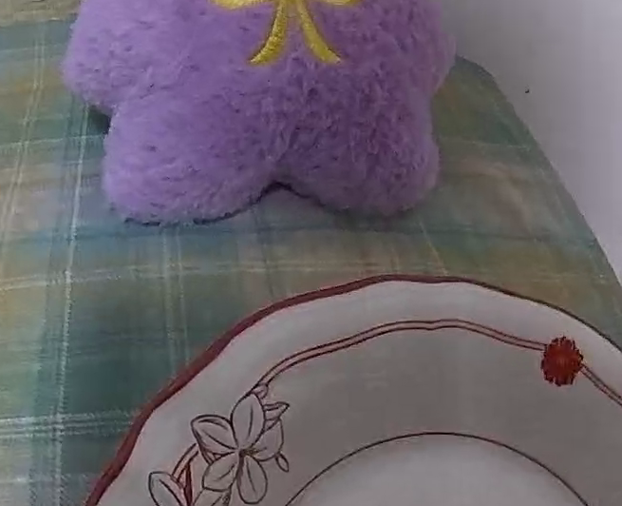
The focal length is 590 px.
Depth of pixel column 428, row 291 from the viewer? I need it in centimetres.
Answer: 14.8
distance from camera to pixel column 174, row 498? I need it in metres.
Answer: 0.102
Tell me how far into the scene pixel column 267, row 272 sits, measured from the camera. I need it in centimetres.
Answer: 18.5
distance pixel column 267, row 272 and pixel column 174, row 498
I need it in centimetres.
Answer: 9.3
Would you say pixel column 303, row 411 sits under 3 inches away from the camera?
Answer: No
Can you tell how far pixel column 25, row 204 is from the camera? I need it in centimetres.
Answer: 19.2
